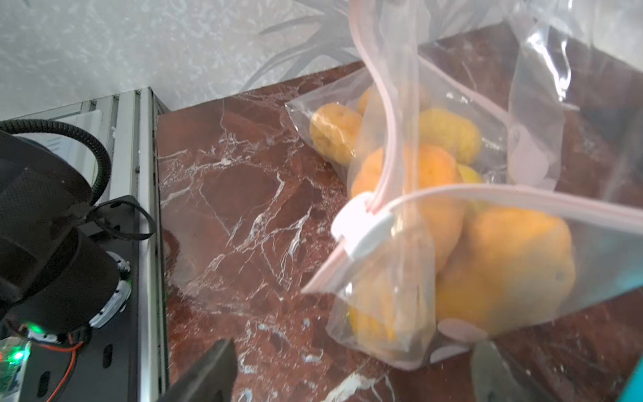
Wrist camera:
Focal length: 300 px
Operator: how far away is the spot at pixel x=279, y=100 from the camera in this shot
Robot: From where the picture was taken, the spot at pixel x=279, y=100 is about 43.8 cm away.
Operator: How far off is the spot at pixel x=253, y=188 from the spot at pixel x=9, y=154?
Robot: From the spot at pixel x=9, y=154 to the spot at pixel x=253, y=188 it is 18.5 cm.
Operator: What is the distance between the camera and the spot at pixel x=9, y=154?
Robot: From the look of it, the spot at pixel x=9, y=154 is 18.8 cm from the camera.
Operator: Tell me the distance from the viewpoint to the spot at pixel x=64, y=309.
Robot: From where the picture was taken, the spot at pixel x=64, y=309 is about 23.8 cm away.
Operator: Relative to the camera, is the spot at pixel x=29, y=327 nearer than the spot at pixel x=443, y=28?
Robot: yes
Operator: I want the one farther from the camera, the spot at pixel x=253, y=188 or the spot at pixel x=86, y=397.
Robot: Between the spot at pixel x=253, y=188 and the spot at pixel x=86, y=397, the one lying at greater depth is the spot at pixel x=253, y=188.
